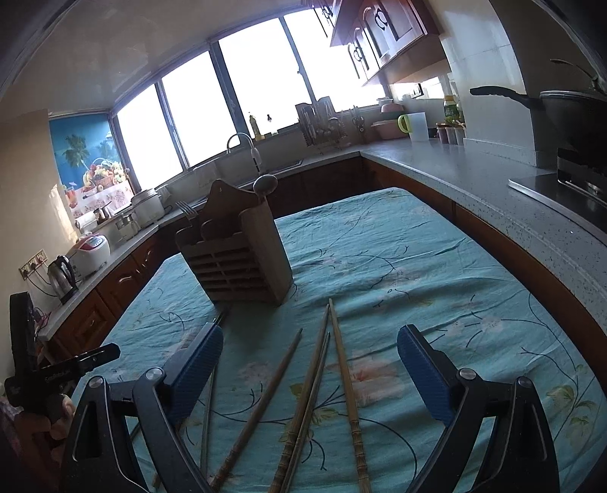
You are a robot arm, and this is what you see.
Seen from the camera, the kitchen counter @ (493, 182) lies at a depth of 321 mm.
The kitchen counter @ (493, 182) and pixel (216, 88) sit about 2157 mm from each other.
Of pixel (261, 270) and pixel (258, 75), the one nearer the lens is pixel (261, 270).
